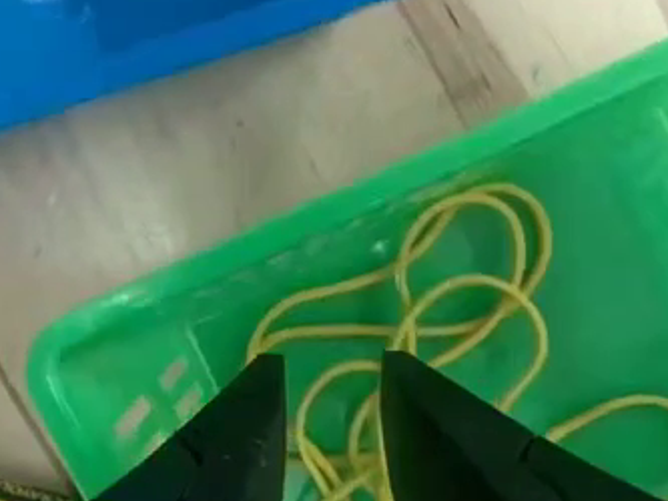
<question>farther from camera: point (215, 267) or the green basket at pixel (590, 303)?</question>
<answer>green basket at pixel (590, 303)</answer>
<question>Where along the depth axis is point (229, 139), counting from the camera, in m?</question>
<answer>0.149</answer>
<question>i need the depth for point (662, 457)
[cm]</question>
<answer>16.2</answer>
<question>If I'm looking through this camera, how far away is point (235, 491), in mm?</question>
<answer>62</answer>
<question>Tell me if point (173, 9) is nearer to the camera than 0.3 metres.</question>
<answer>Yes.</answer>
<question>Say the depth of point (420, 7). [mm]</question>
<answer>153</answer>
